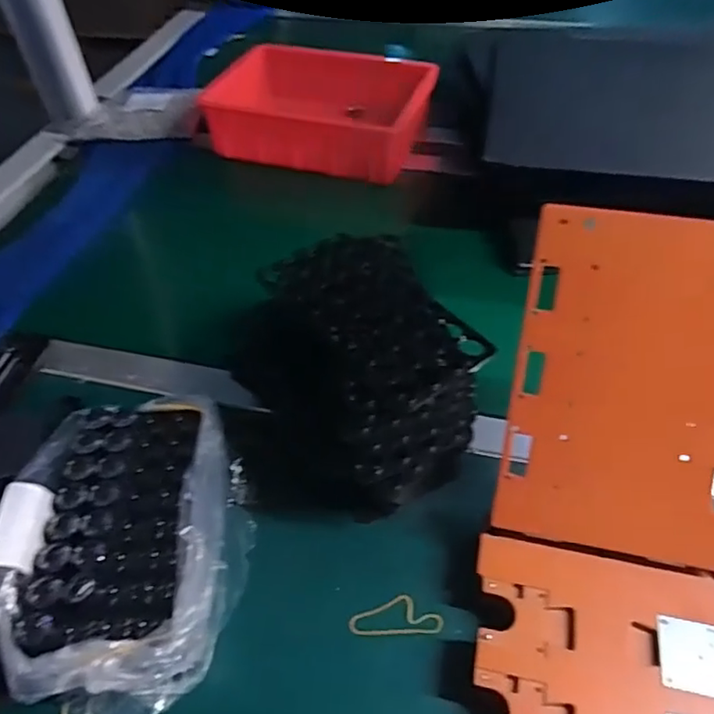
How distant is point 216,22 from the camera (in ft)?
3.761

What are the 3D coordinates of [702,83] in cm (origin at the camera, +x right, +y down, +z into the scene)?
(49.2, -39.0, 85.2)

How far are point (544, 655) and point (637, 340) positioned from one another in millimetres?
219

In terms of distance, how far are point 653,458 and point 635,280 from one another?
125 mm

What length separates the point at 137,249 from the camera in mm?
895

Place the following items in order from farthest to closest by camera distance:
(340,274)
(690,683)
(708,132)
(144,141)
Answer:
(144,141), (708,132), (340,274), (690,683)

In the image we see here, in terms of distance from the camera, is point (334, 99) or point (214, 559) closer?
point (214, 559)

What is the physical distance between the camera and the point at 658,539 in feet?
1.374

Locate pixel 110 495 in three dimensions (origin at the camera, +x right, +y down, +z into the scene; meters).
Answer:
(-0.181, 0.102, 0.440)

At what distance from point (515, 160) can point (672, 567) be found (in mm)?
427

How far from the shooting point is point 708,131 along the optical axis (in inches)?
30.05

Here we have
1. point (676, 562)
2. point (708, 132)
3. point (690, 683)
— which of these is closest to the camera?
point (690, 683)

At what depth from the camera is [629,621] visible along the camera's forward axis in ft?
1.332

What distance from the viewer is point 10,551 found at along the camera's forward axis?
0.406 meters

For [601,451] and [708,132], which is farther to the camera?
[708,132]

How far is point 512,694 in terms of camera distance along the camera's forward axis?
38.2 cm

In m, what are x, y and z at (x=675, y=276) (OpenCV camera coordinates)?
(0.211, -0.054, 0.396)

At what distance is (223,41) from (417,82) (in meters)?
0.456

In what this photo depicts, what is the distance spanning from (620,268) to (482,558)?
22.6 cm

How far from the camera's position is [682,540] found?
1.368ft

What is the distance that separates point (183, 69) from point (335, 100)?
1.051 feet

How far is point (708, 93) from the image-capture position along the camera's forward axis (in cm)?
83.1
